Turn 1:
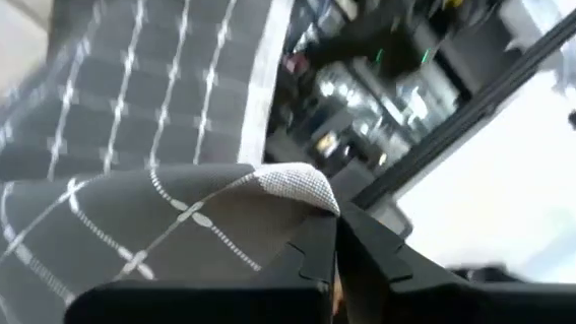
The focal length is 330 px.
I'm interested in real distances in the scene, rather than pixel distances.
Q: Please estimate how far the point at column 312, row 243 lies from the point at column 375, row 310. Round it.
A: about 0.02 m
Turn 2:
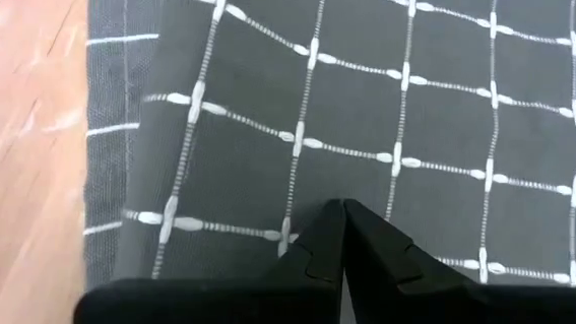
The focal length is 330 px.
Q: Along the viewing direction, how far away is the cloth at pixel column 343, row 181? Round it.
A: about 0.11 m
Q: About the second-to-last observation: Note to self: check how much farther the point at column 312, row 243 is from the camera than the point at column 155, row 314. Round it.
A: about 0.04 m
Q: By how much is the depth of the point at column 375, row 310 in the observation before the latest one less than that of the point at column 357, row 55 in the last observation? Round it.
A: 0.05 m
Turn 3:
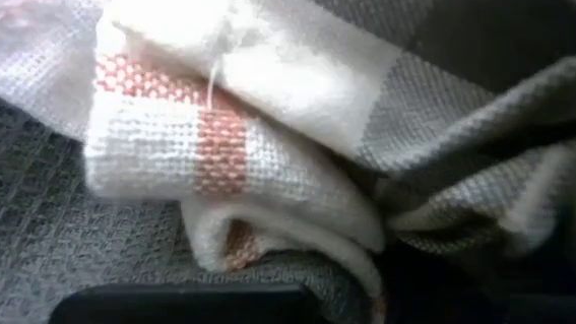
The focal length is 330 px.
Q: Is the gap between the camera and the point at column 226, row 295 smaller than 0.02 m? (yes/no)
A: no
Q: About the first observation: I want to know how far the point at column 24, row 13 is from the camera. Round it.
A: about 0.45 m
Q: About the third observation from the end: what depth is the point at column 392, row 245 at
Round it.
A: about 0.07 m
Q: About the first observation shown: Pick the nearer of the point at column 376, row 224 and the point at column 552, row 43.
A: the point at column 376, row 224
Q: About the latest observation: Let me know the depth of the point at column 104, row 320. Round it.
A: about 0.04 m
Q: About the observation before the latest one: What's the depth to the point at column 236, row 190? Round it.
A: about 0.10 m
